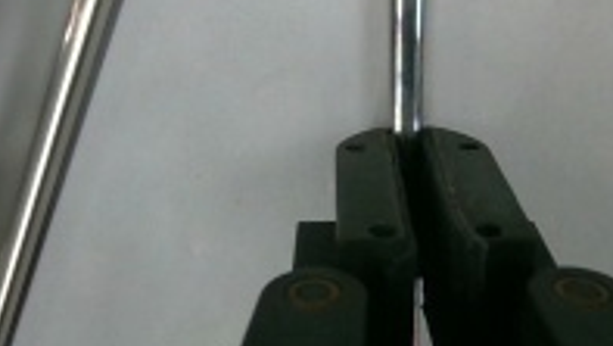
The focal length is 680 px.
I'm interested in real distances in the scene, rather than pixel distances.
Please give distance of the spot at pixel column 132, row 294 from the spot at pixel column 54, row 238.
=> Around 0.6 in
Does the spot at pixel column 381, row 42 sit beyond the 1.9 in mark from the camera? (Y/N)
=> Y
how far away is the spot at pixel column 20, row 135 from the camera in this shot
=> Around 4.5 in
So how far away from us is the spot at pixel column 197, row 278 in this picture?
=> Around 4.6 in
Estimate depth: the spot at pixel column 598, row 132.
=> Around 4.2 in
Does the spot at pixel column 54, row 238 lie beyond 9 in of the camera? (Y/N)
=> N
